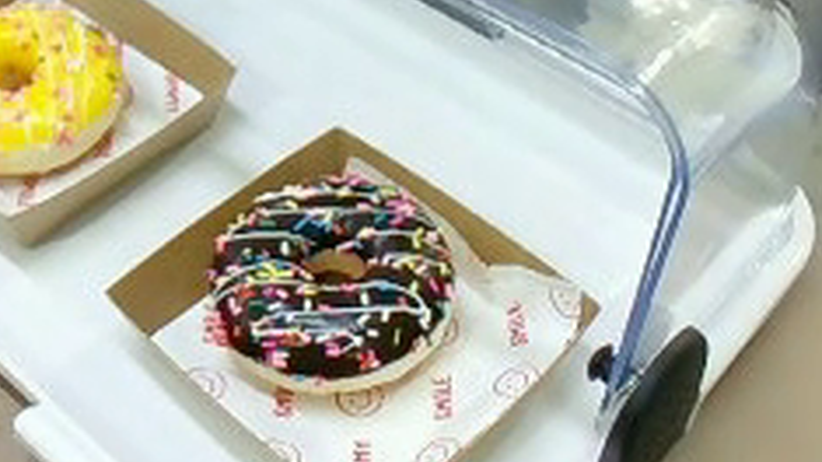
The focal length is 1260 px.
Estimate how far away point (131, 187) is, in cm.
55.7
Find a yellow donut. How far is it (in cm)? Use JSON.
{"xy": [26, 92], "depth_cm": 55.5}
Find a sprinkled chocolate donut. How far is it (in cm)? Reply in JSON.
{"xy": [330, 278], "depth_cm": 46.9}
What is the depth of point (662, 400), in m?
0.411
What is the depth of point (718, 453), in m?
0.451
